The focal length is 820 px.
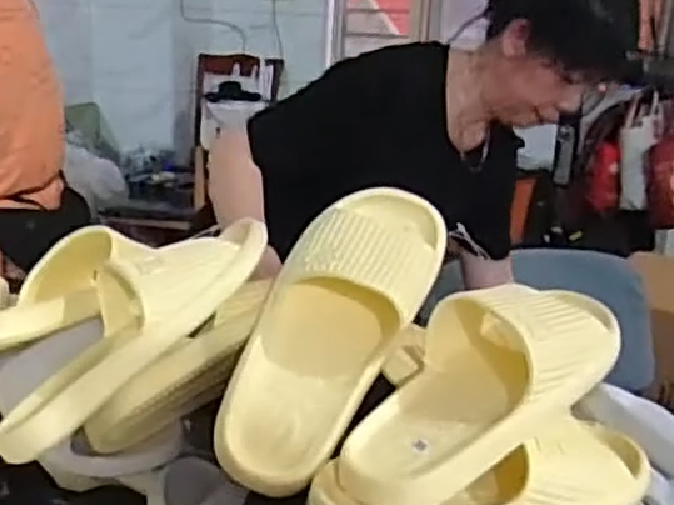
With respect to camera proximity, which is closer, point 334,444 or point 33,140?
point 334,444

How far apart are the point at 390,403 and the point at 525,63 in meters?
0.705

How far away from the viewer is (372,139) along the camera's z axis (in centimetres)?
117.1

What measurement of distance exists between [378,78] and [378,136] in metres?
0.081

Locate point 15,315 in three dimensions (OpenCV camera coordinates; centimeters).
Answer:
(-24.5, 4.8, 61.3)

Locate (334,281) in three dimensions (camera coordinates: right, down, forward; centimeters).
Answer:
(-0.2, 2.1, 58.0)

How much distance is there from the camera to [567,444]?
1.843ft

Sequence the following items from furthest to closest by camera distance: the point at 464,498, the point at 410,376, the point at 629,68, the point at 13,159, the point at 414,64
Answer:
the point at 13,159 → the point at 414,64 → the point at 629,68 → the point at 410,376 → the point at 464,498

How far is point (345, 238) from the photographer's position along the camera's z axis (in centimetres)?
60.7

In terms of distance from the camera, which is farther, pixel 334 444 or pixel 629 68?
pixel 629 68

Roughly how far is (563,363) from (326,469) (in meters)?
0.172

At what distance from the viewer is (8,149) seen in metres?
1.433

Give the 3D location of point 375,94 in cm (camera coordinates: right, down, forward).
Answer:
(5.4, -22.1, 116.3)

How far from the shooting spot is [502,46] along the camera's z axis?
3.838 feet

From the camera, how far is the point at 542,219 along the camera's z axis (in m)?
2.692

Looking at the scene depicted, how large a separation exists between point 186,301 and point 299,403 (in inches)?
4.46

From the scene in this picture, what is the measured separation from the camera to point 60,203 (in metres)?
1.633

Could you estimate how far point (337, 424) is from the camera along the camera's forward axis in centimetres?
57.0

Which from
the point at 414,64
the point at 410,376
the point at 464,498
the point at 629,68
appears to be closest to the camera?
the point at 464,498

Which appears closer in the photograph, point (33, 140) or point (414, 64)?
point (414, 64)

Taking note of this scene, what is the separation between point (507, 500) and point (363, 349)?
0.475 ft

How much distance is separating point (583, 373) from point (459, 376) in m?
0.083

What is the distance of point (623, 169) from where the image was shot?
278.7cm
